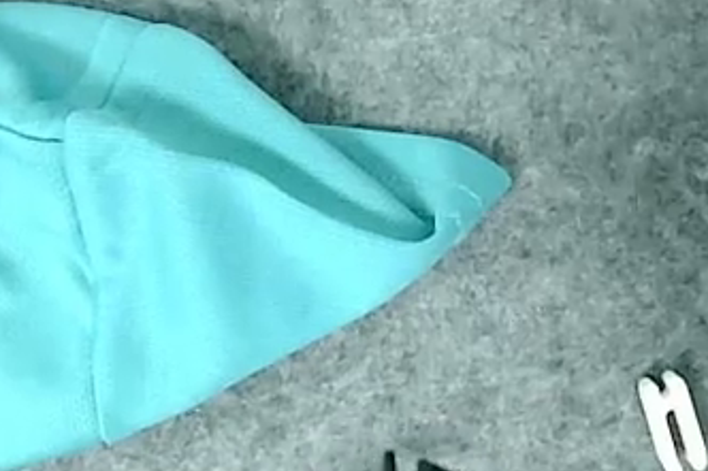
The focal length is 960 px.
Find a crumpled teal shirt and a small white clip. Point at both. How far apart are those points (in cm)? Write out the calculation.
Crumpled teal shirt: pixel (54, 248), depth ≈ 19.6 cm
Small white clip: pixel (672, 423), depth ≈ 19.8 cm
Difference in the image plane ≈ 13.1 cm
Depth difference = 19.8 - 19.6 = 0.2 cm
Distance = √(difference in the image plane² + depth difference²) = √(13.1² + 0.2²) = 13.1 cm
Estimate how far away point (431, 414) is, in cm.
20.3
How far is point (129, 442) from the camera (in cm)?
21.1
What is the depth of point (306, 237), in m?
0.186
